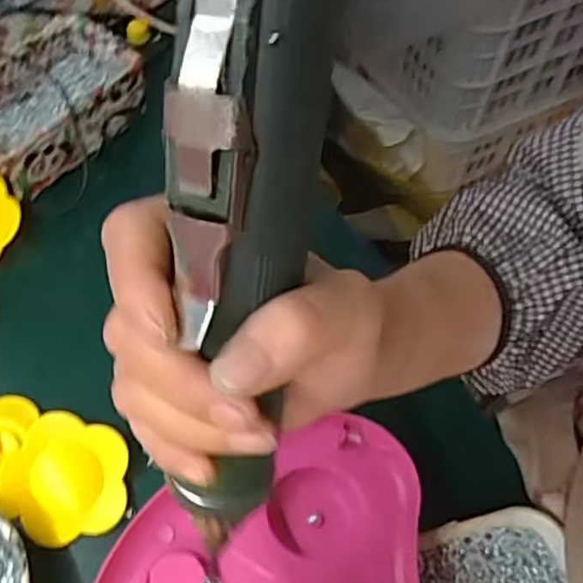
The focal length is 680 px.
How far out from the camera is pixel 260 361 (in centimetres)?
18.9

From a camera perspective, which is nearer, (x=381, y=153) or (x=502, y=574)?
(x=502, y=574)

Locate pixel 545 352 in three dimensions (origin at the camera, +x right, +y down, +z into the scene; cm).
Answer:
(12.9, 3.4, 37.1)

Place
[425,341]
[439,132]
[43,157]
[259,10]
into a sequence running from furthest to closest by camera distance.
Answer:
[439,132], [43,157], [425,341], [259,10]

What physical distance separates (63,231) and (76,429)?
7.39 inches

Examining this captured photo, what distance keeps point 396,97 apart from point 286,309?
1.01 m

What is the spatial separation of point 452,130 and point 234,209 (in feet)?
3.19

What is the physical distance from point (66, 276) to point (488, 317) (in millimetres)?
333

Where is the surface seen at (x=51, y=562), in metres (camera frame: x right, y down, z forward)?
(-0.146, 0.166, 0.384)

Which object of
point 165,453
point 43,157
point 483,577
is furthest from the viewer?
point 43,157

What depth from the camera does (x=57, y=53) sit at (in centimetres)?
60.1

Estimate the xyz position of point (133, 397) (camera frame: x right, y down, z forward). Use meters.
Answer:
(-0.051, 0.034, 0.214)

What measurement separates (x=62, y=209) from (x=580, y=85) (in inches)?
34.84

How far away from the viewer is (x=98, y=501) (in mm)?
407

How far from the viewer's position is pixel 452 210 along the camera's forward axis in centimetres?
37.9

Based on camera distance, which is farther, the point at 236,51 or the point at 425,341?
the point at 425,341

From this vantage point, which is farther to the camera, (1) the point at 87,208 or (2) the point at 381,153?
(2) the point at 381,153

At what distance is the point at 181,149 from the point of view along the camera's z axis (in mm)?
166

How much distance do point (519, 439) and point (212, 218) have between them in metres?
0.34

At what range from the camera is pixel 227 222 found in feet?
0.57

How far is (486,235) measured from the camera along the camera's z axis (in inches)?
14.04

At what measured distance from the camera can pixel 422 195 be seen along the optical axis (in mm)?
1190

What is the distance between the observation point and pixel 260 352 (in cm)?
18.9
